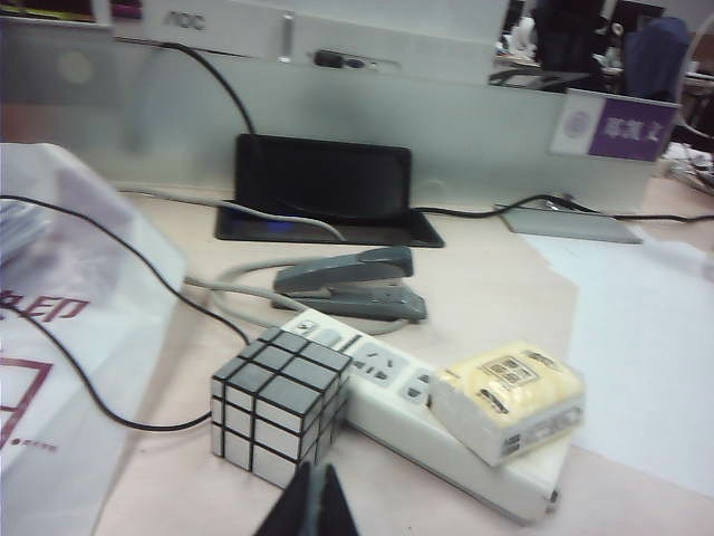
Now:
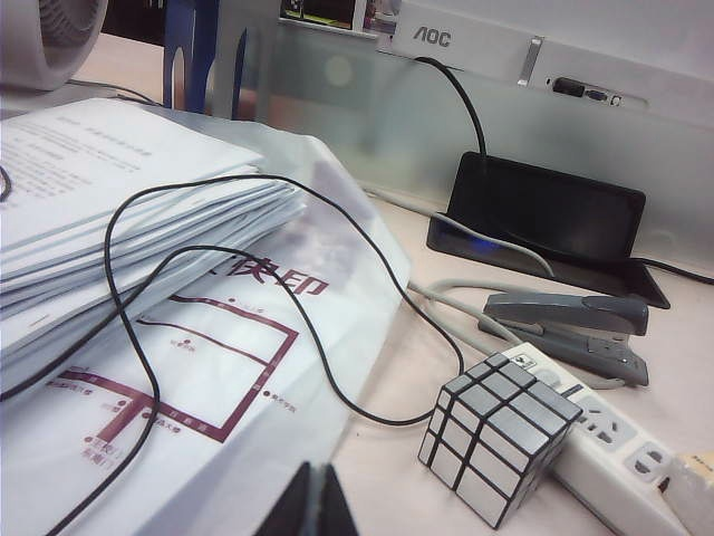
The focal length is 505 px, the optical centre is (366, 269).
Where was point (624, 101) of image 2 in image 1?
[379, 66]
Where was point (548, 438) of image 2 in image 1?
[319, 393]
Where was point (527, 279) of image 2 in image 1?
[320, 248]
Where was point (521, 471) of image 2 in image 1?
[298, 432]
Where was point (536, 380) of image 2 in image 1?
[308, 342]
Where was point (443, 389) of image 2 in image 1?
[214, 378]
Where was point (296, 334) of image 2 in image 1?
[49, 366]
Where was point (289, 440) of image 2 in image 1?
[54, 482]
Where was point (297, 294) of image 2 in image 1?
[46, 322]
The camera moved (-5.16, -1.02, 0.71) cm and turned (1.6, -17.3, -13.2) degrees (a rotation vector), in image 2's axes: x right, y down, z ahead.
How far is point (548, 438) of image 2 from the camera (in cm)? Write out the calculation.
Match in image 1: (319, 393)
Lens distortion: small
Corrected for the turn = (319, 393) rotated by (-1.6, 17.3, 13.2) degrees = (442, 413)
Disparity in x = 442 - 548 = -106 px
Pixels from centre = 442 - 366 = 76 px
Depth = (focal length * move right - pixels from centre * move ahead) / disparity = (505 * (-5.16) - 76 * 0.71) / (-106) = (-2605.8 - 53.96) / (-106) = -2659.76 / (-106) = 25.1 cm
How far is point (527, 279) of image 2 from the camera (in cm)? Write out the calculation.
Match in image 1: (320, 248)
Lens distortion: small
Corrected for the turn = (320, 248) rotated by (-1.6, 17.3, 13.2) degrees = (477, 270)
Disparity in x = 477 - 527 = -50 px
Pixels from centre = 477 - 366 = 111 px
Depth = (focal length * move right - pixels from centre * move ahead) / disparity = (505 * (-5.16) - 111 * 0.71) / (-50) = (-2605.8 - 78.81) / (-50) = -2684.61 / (-50) = 53.7 cm
